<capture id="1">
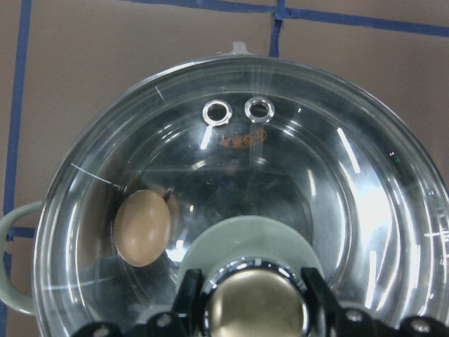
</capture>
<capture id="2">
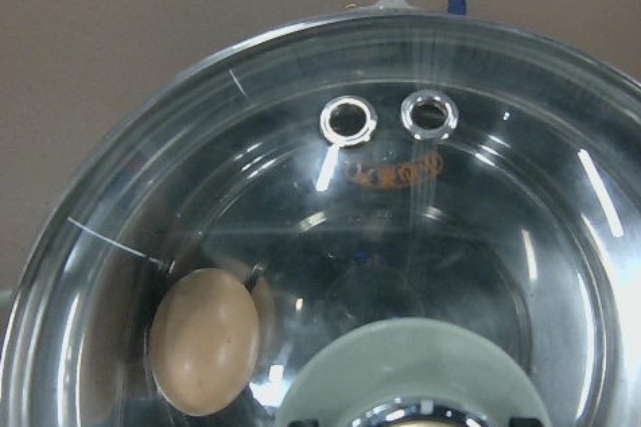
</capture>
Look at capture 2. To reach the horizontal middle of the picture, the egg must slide right.
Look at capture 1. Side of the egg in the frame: left.
